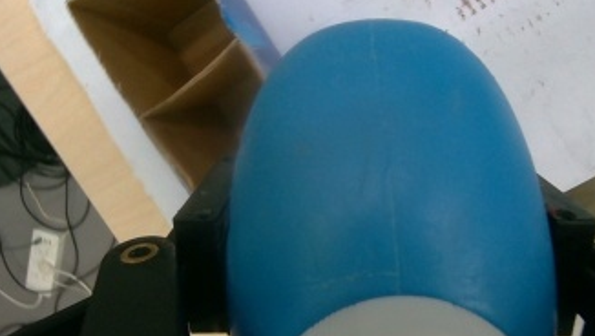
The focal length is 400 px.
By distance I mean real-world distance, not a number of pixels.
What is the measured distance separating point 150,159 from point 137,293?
47.3 centimetres

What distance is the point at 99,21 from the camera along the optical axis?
0.333 meters

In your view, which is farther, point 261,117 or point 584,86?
point 584,86

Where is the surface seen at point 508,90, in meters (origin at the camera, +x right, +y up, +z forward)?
(0.238, 0.087, 0.426)

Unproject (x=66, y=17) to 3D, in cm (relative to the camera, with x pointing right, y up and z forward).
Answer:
(-28.0, 18.4, 49.3)

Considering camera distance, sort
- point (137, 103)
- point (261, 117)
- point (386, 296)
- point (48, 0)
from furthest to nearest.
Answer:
point (48, 0)
point (137, 103)
point (261, 117)
point (386, 296)

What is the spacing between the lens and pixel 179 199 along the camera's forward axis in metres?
0.515

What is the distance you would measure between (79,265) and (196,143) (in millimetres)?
1240

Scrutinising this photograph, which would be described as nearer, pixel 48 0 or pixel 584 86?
pixel 584 86

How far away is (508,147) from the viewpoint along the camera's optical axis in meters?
0.074

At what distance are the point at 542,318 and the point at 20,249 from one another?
1660mm

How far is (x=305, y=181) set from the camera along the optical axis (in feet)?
0.229

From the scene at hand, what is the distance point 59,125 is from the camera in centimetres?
52.9

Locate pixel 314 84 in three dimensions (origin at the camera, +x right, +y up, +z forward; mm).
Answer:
(4, 17, 78)

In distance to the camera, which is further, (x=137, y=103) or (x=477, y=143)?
(x=137, y=103)

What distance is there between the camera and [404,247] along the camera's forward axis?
0.207 feet

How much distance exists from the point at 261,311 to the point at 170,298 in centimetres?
1.5

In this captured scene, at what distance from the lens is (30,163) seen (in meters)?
1.297

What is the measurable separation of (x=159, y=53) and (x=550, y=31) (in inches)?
16.58

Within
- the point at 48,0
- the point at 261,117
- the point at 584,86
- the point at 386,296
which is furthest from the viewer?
the point at 48,0

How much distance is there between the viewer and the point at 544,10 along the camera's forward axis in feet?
1.332

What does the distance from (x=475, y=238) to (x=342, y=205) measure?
0.023 meters

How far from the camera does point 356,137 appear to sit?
0.231 feet
